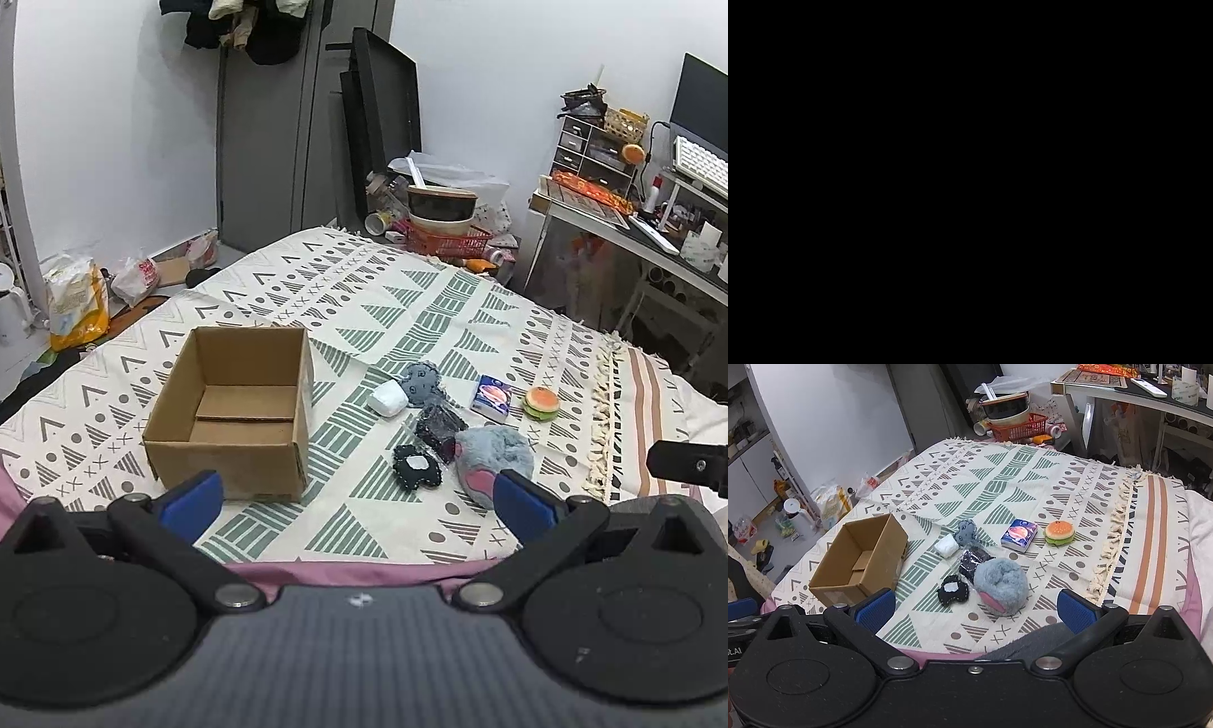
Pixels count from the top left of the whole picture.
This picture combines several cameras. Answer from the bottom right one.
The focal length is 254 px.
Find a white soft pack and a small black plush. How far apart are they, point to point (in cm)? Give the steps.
White soft pack: at (947, 545), depth ≈ 49.8 cm
Small black plush: at (953, 590), depth ≈ 42.5 cm
Difference across the image ≈ 7.5 cm
Depth difference = 49.8 - 42.5 = 7.3 cm
Distance = sqrt(difference across the image^2 + depth difference^2) = sqrt(7.5^2 + 7.3^2) = 10.5 cm
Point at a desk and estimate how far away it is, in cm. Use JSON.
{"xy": [1137, 390], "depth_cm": 47.7}
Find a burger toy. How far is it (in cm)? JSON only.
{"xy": [1059, 532], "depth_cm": 45.9}
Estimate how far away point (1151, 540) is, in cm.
41.0
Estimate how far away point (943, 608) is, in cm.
42.1
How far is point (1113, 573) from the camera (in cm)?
38.4
